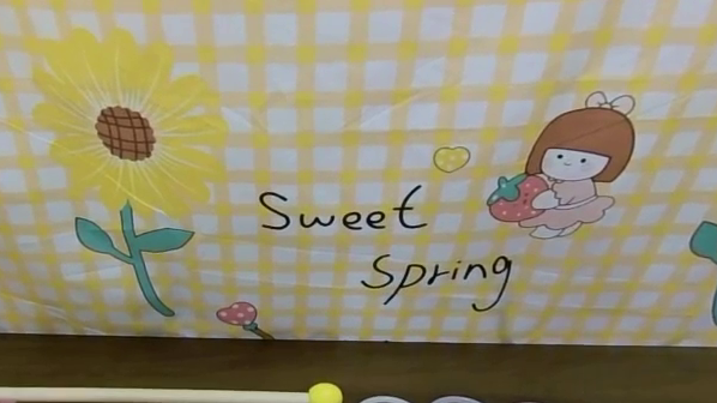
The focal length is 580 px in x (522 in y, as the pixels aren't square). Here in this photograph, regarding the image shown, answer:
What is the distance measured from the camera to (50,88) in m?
0.501

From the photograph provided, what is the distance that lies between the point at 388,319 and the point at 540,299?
16.7cm

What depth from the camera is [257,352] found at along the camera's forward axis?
0.689 metres

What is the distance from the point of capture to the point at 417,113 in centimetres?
52.2

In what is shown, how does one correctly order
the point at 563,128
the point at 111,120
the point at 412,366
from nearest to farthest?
the point at 111,120 < the point at 563,128 < the point at 412,366

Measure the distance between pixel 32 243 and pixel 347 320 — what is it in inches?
14.30

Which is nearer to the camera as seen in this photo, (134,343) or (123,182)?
(123,182)

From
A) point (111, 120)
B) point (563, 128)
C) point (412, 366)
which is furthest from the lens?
point (412, 366)

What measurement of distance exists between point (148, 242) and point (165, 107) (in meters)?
0.174

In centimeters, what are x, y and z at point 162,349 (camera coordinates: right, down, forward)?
(-24.2, 20.1, 68.1)

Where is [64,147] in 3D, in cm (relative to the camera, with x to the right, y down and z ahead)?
(-28.4, -6.0, 54.2)

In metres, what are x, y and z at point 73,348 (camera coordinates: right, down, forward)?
(-0.352, 0.199, 0.664)

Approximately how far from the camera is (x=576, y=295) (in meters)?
0.680

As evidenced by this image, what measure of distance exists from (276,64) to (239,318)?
0.334 metres

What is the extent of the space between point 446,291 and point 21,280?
47.9 centimetres

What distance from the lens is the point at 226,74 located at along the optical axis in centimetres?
48.5

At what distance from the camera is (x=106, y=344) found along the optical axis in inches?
26.62

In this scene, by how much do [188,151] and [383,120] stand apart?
17.4 centimetres

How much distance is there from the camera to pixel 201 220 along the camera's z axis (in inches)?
22.31

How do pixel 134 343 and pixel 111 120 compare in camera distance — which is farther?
pixel 134 343

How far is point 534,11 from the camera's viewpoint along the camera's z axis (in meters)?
0.499

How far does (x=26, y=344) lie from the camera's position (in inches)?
25.93

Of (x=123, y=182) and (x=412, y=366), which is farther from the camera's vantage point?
(x=412, y=366)
